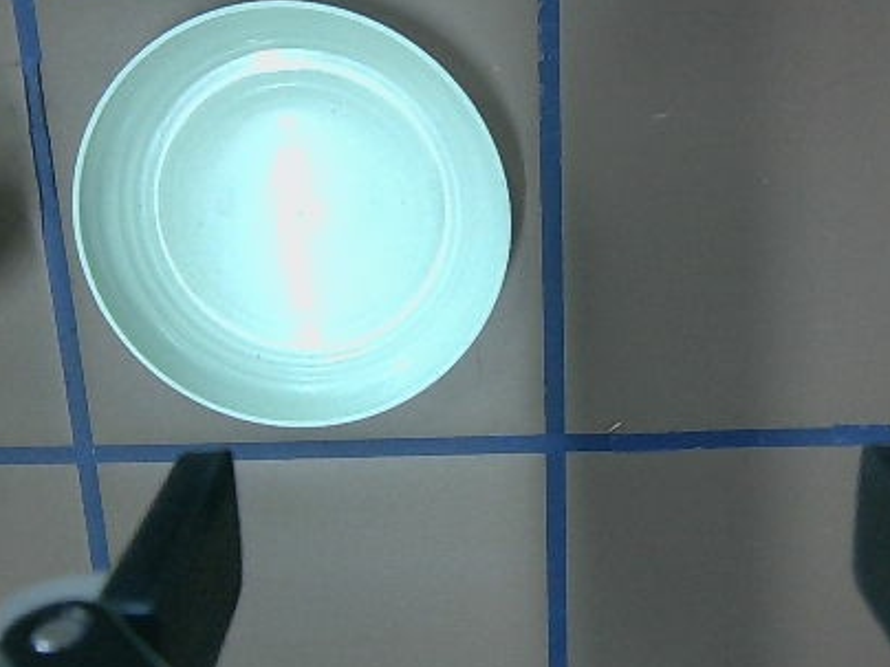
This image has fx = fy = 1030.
Question: Grasp planning: width of the plate at (294, 212)? [centimetres] Tell me briefly.
Answer: Probably around 19.7 cm.

Question: How far away does the plate at (294, 212) sit from the point where this was shot? [centimetres] Answer in a sentence.
Answer: Its depth is about 48.0 cm.

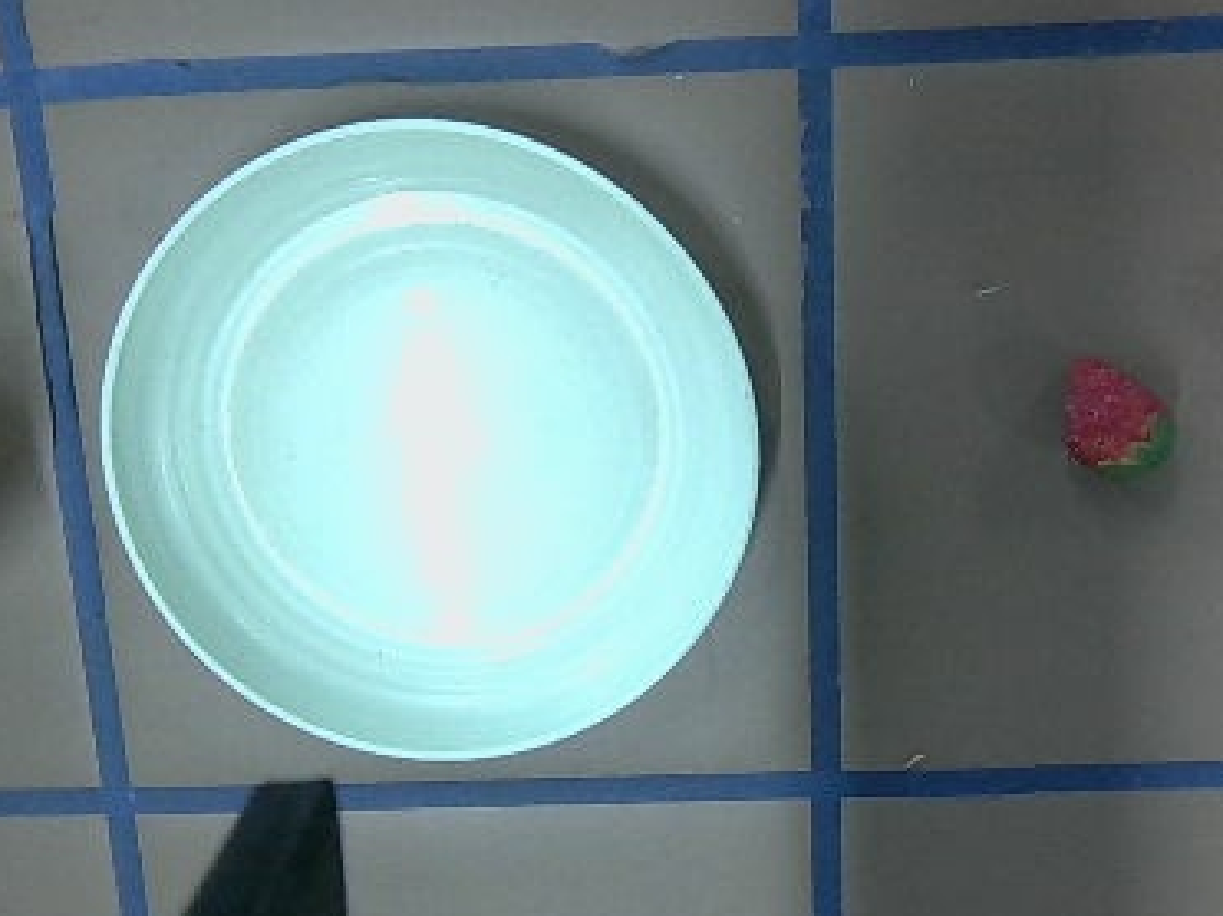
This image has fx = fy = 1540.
Question: How far away does the plate at (436, 436) sit from the point where this was shot? [centimetres] Answer in a sentence.
Answer: Its depth is about 47.7 cm.

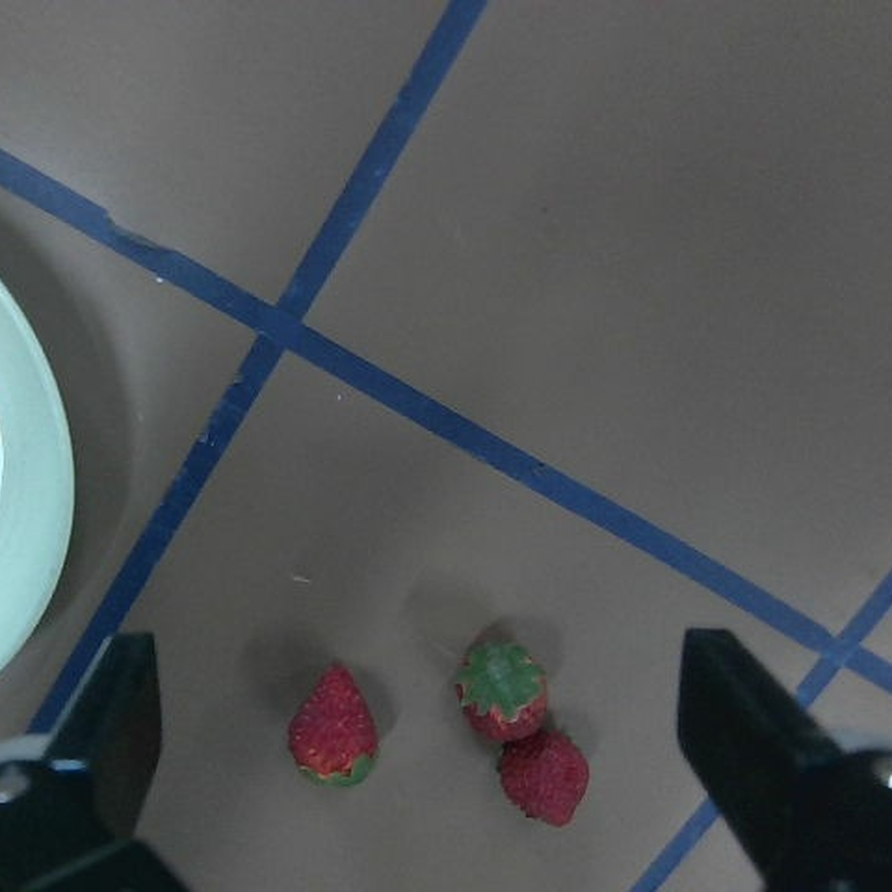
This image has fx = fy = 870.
Question: How far away does the strawberry at (331, 729) sit from the point where this was shot? [centimetres] Answer in a sentence.
Answer: Its depth is about 29.3 cm.

